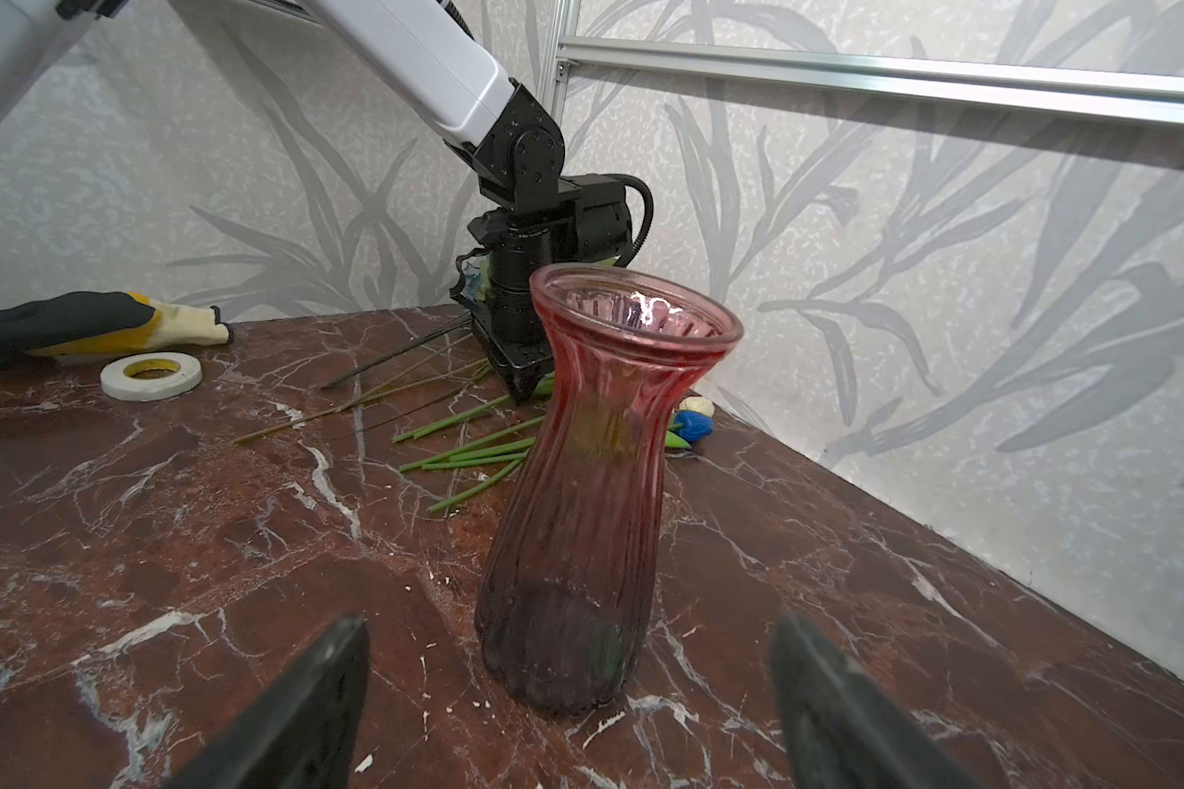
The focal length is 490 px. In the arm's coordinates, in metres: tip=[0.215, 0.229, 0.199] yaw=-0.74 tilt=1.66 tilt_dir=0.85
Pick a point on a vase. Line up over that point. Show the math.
Vase: at (638, 334)
Where the gripper would land: below the picture
Gap right in the picture ≈ 0.026 m
Gap up in the picture ≈ 0.109 m
Picture right, in the arm's axes = (cos(yaw), sin(yaw)) = (cos(-0.74), sin(-0.74)) = (0.738, -0.674)
Picture up, in the arm's axes = (-sin(yaw), cos(yaw)) = (0.674, 0.738)
Move = gap right * picture right + gap up * picture up = 0.026 * (0.738, -0.674) + 0.109 * (0.674, 0.738) = (0.093, 0.063) m
New position = tip + move = (0.215, 0.229) + (0.093, 0.063) = (0.308, 0.292) m
Length of the move = sqrt(0.093^2 + 0.063^2) = 0.112 m
Lined up before the move (within 0.02 m)? 0.112 >= 0.02, so no
